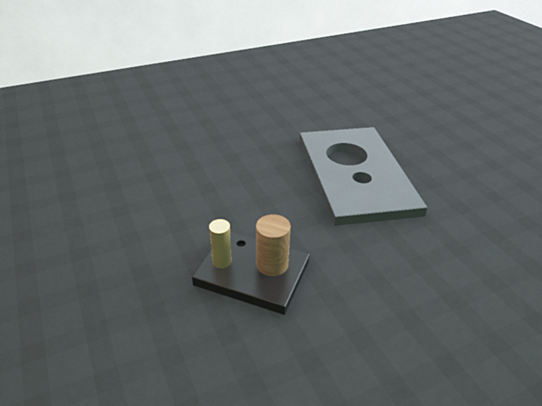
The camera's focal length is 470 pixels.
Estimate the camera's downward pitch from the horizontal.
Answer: about 39°
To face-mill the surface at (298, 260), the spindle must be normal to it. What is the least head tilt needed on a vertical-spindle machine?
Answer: about 0°
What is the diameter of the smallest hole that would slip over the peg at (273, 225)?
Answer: about 2.5 cm
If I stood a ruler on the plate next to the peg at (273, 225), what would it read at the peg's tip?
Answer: about 4.0 cm
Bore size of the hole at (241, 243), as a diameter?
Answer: about 0.8 cm
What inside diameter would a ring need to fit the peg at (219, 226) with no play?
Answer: about 1.5 cm
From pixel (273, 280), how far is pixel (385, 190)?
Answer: about 15.2 cm
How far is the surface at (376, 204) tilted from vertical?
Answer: about 90°
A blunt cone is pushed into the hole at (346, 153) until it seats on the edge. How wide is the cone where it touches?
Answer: about 4.2 cm
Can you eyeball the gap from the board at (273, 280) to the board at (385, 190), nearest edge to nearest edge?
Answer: about 5.1 cm
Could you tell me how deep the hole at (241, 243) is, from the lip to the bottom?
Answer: about 0.4 cm
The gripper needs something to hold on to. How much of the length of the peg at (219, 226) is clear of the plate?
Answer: about 3.7 cm
